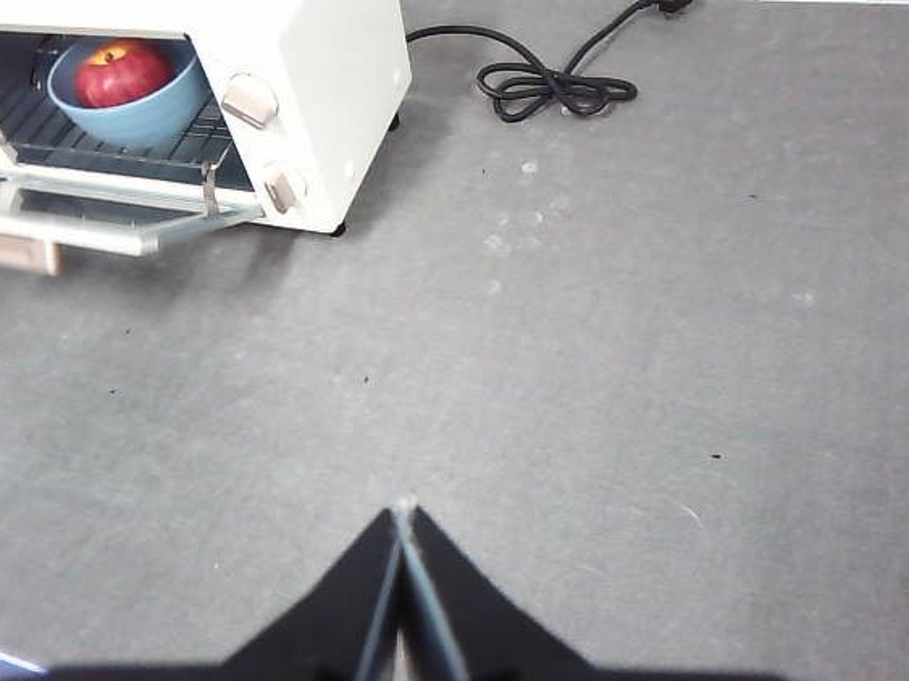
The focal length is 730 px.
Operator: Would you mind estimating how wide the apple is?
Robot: 4.7 centimeters
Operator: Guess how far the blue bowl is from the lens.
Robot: 54.6 centimeters
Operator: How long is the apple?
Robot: 7.3 centimeters
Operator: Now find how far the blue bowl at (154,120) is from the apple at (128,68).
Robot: 3.9 centimeters
